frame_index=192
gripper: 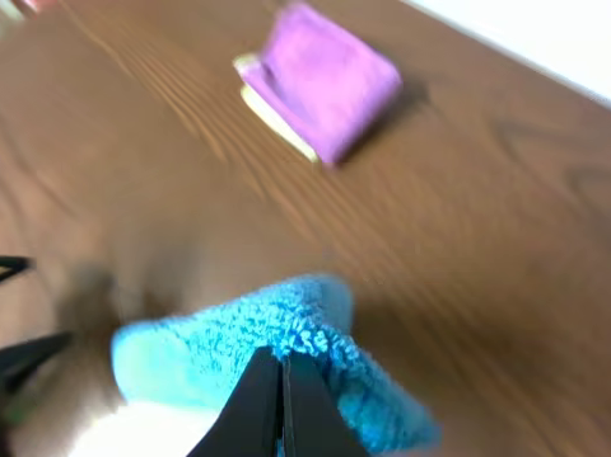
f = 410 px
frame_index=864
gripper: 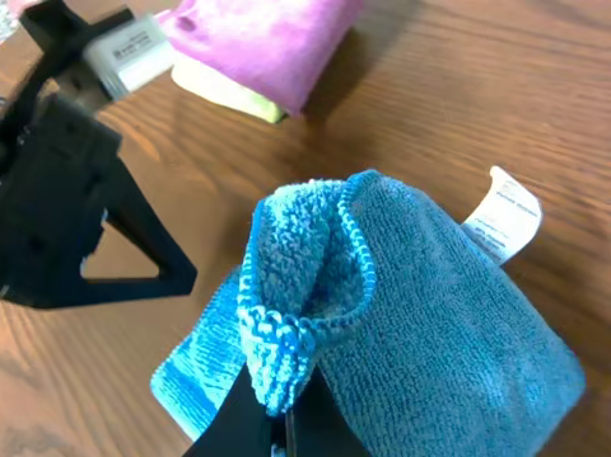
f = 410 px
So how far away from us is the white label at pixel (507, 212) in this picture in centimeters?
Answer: 23.1 centimetres
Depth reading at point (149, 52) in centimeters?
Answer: 17.1 centimetres
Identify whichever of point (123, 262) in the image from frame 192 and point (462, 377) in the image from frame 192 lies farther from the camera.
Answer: Point (123, 262) in the image from frame 192
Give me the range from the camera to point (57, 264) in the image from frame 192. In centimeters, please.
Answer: 46.7 centimetres
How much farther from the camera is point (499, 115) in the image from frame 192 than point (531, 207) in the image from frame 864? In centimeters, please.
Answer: 24.9 centimetres
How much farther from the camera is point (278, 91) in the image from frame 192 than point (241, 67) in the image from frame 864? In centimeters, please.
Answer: 16.0 centimetres
